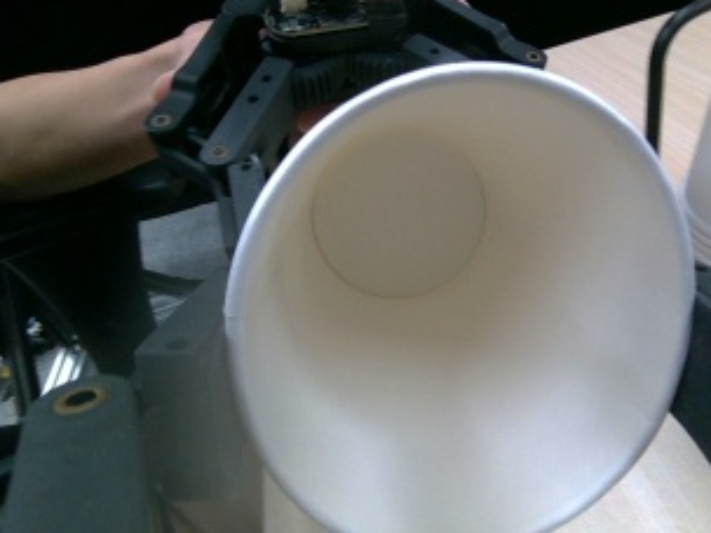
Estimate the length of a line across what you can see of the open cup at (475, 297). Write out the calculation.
Actual size ≈ 6.9 cm
Edge pixels: (226, 297), (693, 297)
Size in pixels = 693 - 226 = 467 px
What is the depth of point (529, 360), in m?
0.105
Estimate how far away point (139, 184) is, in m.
0.379
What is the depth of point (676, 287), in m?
0.079
